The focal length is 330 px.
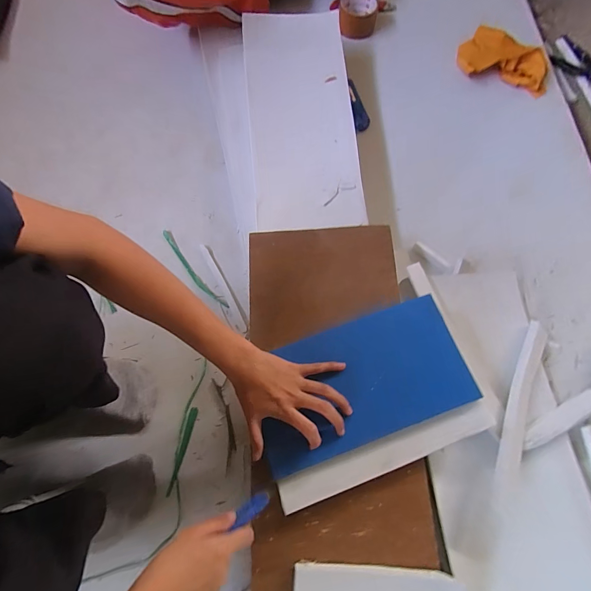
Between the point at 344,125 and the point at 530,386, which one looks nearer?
the point at 530,386

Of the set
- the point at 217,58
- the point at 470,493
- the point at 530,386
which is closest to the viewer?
the point at 470,493

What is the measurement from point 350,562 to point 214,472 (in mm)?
209

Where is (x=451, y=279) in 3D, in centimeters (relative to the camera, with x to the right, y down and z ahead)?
(25.7, -2.7, 54.4)

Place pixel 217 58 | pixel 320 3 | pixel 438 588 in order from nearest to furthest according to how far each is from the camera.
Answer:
pixel 438 588 < pixel 217 58 < pixel 320 3

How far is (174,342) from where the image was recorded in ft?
1.790

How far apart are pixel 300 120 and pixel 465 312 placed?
45.7 centimetres

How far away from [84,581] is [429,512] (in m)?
0.449

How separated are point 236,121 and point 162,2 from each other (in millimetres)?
230

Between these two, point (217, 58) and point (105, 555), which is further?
point (217, 58)

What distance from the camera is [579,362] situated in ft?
1.737

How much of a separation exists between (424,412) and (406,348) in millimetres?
82

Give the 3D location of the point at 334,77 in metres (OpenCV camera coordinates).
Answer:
(0.074, -0.417, 0.630)

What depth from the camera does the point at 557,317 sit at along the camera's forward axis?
556 mm

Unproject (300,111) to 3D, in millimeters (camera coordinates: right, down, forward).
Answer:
(10, -351, 629)

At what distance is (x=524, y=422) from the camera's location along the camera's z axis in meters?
0.462

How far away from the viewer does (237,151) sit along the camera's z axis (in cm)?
62.5

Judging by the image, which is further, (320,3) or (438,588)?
(320,3)

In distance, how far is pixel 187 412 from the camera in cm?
50.5

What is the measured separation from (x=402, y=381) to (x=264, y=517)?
245mm

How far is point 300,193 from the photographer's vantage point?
0.583 metres

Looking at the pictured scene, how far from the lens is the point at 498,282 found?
537mm

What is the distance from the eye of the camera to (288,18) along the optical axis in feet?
2.173
